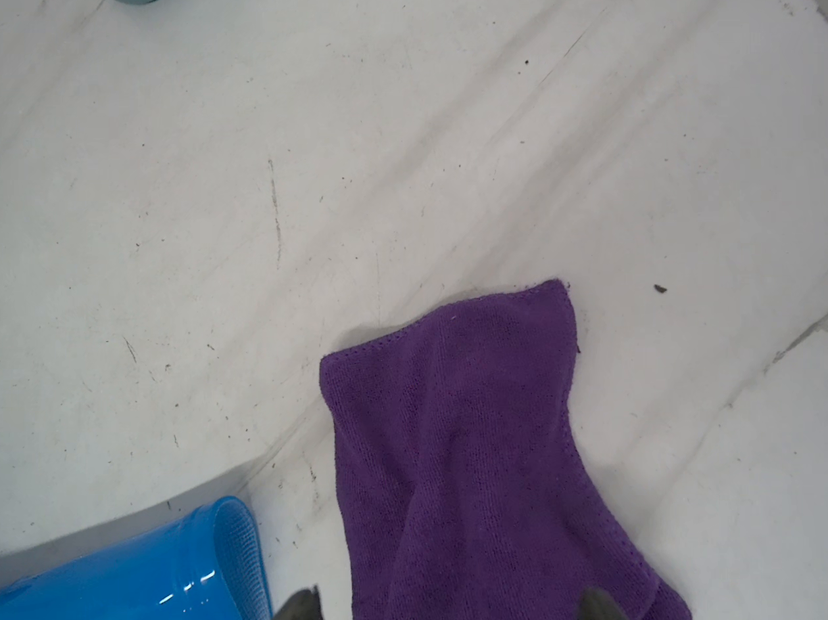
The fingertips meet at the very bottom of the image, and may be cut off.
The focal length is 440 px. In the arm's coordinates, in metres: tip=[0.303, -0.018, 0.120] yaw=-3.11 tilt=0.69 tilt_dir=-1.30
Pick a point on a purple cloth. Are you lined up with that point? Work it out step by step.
Purple cloth: at (463, 482)
Spot straight below the gripper: (495, 542)
Offset right in the image ~ -0.013 m
Offset up in the image ~ 0.021 m
Image right, in the arm's axes = (cos(yaw), sin(yaw)) = (cos(-3.11), sin(-3.11)) = (-1.000, -0.032)
Image up, in the arm's axes = (-sin(yaw), cos(yaw)) = (0.032, -1.000)
Move = offset right * image right + offset up * image up = -0.013 * (-1.000, -0.032) + 0.021 * (0.032, -1.000) = (0.014, -0.021) m
Goal = tip + move = (0.303, -0.018) + (0.014, -0.021) = (0.317, -0.039) m
Length of the move = sqrt(0.014**2 + (-0.021)**2) = 0.025 m
Lined up (within 0.02 m)? 0.025 >= 0.02, so no
